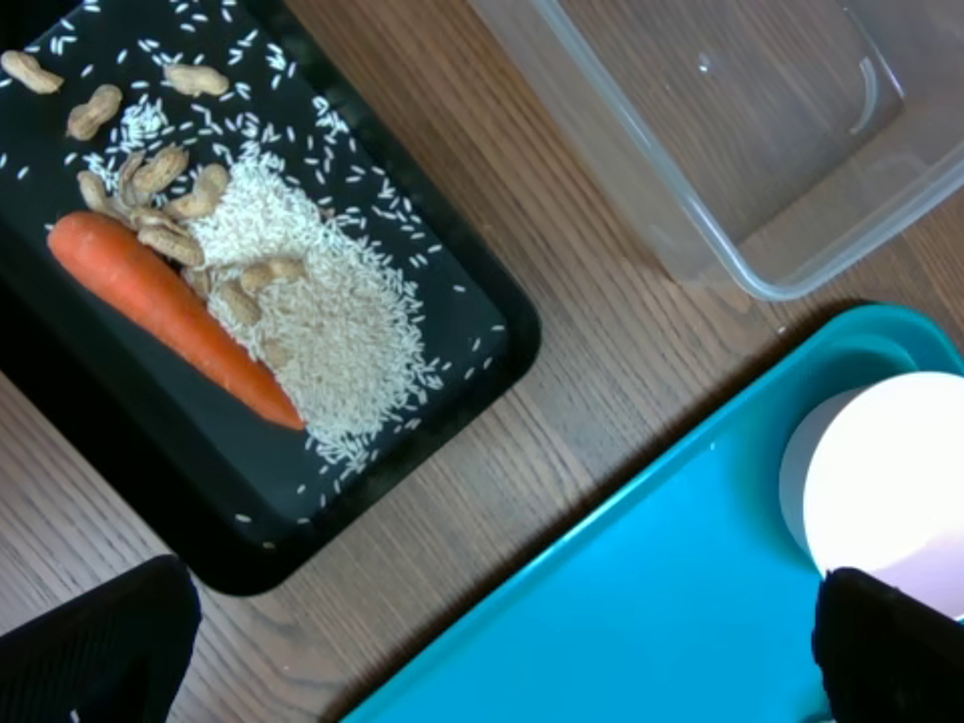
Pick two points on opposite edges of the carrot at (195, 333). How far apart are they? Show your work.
True size ~ 13.4 cm
Opposite edges: (62, 220), (302, 425)
Size in the image = sqrt((302 - 62)**2 + (425 - 220)**2) = 316 px
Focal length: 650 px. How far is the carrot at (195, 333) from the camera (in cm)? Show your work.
Depth = focal length * true size / size in the image = 650 * 13.4 / 316 = 27.6 cm
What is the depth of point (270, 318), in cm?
29.8
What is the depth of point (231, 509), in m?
0.313
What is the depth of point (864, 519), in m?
0.334
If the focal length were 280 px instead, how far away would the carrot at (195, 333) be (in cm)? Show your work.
Depth = focal length * true size / size in the image = 280 * 13.4 / 316 = 11.9 cm
